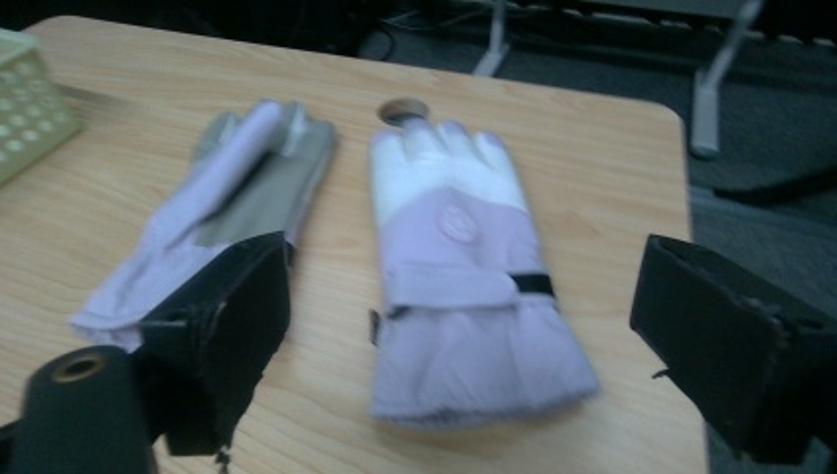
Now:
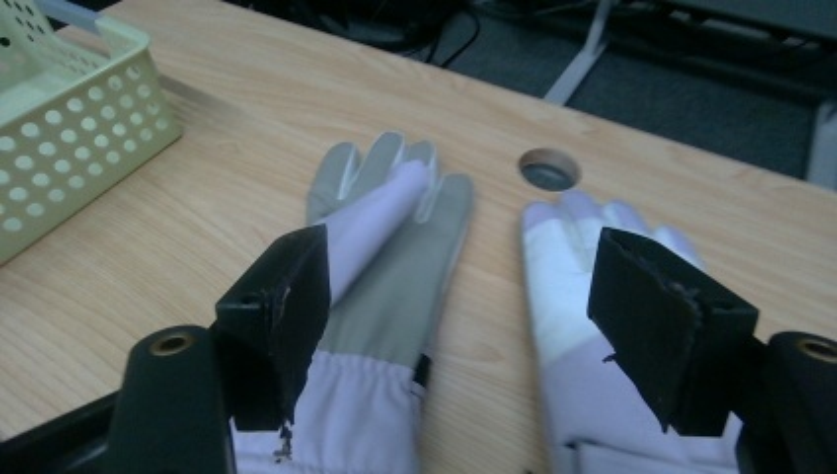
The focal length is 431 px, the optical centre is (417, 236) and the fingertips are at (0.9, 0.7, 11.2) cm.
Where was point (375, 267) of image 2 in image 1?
[246, 190]
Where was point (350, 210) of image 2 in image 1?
[219, 150]
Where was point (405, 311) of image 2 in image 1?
[268, 213]
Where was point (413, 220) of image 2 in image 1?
[279, 153]
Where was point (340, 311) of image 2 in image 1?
[217, 221]
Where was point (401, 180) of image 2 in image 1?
[257, 119]
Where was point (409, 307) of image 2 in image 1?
[272, 210]
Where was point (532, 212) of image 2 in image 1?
[376, 135]
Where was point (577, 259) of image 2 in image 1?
[405, 156]
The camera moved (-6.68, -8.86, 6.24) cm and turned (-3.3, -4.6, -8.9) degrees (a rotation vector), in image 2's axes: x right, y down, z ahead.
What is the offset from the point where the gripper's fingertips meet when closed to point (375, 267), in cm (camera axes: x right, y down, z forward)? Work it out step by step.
Same point in image 1: (246, 190)
Lens distortion: small
Corrected for the turn = (246, 190) rotated by (3.3, 4.6, 8.9) degrees = (294, 144)
Disparity in y = 144 - 267 = -123 px
Pixels from centre = 144 - 236 = -92 px
Depth = (focal length * move down - pixels from centre * move ahead) / disparity = (431 * (-8.86) - (-92) * 6.24) / (-123) = (-3818.66 - (-574.08)) / (-123) = -3244.58 / (-123) = 26.4 cm
Right of the camera = (x - centre x) * depth / focal length = (375 - 417) * 26.4 / 431 = -2.6 cm
Down from the camera = (y - centre y) * depth / focal length = (267 - 236) * 26.4 / 431 = 1.9 cm
Offset = (right, down, depth) - fingertips = (-2.6, 1.9, 26.4) - (0.9, 0.7, 11.2) = (-3.5, 1.2, 15.2) cm
Between the fingers? no
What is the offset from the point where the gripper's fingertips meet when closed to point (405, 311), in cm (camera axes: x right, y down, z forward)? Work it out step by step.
Same point in image 1: (268, 213)
Lens distortion: small
Corrected for the turn = (268, 213) rotated by (3.3, 4.6, 8.9) degrees = (312, 169)
Disparity in y = 169 - 311 = -142 px
Pixels from centre = 169 - 236 = -67 px
Depth = (focal length * move down - pixels from centre * move ahead) / disparity = (431 * (-8.86) - (-67) * 6.24) / (-142) = (-3818.66 - (-418.08)) / (-142) = -3400.58 / (-142) = 23.9 cm
Right of the camera = (x - centre x) * depth / focal length = (405 - 417) * 23.9 / 431 = -0.7 cm
Down from the camera = (y - centre y) * depth / focal length = (311 - 236) * 23.9 / 431 = 4.2 cm
Offset = (right, down, depth) - fingertips = (-0.7, 4.2, 23.9) - (0.9, 0.7, 11.2) = (-1.6, 3.5, 12.7) cm
Between the fingers? no
